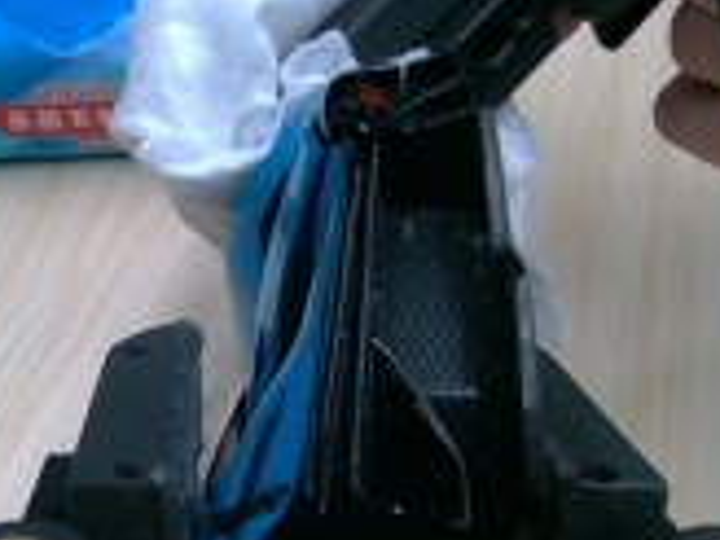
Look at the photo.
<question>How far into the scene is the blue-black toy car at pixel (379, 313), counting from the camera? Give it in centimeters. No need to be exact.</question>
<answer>8 cm</answer>
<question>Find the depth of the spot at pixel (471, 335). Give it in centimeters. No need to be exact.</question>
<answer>8 cm</answer>
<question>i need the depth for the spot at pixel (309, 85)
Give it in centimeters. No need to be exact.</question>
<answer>10 cm</answer>
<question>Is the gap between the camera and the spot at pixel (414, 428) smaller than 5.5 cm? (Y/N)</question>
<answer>N</answer>
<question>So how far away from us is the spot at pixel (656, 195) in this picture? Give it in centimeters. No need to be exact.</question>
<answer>31 cm</answer>
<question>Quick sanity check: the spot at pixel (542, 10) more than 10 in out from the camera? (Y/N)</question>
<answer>N</answer>
